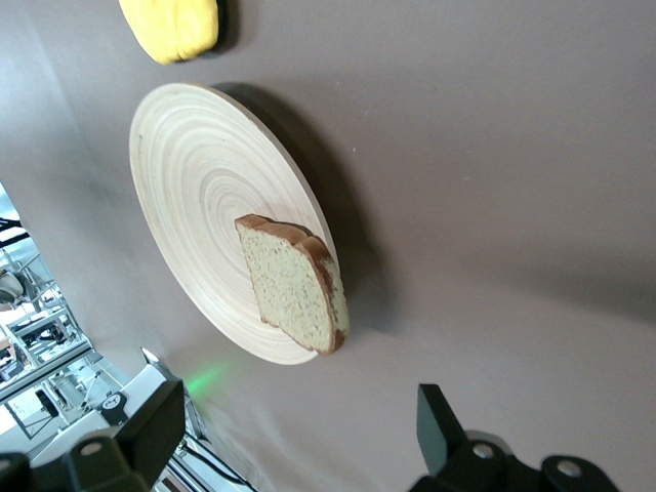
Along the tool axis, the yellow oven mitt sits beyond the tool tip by 191 millimeters.
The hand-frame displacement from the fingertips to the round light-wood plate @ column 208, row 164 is 107 millimeters to the left, 115 millimeters up and 242 millimeters forward.
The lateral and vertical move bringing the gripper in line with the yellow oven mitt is 117 millimeters to the left and 220 millimeters up.
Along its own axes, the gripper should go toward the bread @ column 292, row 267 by 18 millimeters to the left and 27 millimeters up.
